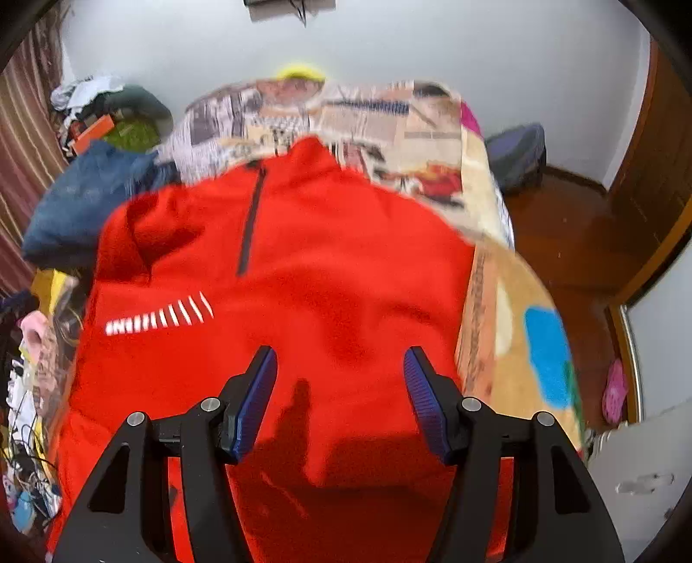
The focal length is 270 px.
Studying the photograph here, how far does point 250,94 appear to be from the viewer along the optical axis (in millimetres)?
518

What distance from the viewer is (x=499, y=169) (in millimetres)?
984

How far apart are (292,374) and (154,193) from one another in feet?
0.977

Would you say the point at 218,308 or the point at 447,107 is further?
the point at 447,107

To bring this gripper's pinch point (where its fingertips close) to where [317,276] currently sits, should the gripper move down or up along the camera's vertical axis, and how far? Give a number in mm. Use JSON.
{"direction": "up", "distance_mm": 45}

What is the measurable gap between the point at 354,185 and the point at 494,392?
0.226 m

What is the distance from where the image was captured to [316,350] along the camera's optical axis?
0.169 m

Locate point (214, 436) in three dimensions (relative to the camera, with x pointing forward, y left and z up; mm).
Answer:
(61, 35, -43)

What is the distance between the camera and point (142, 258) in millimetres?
266

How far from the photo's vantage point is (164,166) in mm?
396

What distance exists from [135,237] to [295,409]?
278 millimetres

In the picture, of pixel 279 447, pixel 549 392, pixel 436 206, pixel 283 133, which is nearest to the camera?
pixel 279 447

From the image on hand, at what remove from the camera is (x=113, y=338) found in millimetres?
210

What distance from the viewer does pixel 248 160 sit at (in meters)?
0.326

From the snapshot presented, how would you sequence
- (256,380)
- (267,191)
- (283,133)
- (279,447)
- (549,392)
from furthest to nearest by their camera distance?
(283,133), (267,191), (549,392), (279,447), (256,380)

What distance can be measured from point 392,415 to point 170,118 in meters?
1.834

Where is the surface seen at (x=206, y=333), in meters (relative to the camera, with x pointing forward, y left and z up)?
(0.199, 0.108, -0.039)

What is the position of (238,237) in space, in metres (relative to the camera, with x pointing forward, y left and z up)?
(0.266, 0.106, 0.051)

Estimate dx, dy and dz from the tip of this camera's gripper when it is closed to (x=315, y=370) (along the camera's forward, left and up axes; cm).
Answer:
(3.1, 1.5, -1.6)

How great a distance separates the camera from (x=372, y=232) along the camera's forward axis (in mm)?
215

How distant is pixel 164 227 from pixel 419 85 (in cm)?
65.1

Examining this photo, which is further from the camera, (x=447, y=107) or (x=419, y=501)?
(x=447, y=107)

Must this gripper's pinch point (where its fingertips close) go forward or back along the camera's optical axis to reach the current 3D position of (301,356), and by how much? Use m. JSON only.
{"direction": "forward", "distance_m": 0.039}

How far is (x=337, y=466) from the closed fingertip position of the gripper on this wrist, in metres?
0.060

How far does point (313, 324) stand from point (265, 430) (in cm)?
7.9

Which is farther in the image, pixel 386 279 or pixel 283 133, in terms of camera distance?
pixel 283 133

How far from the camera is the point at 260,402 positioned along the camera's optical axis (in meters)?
0.086
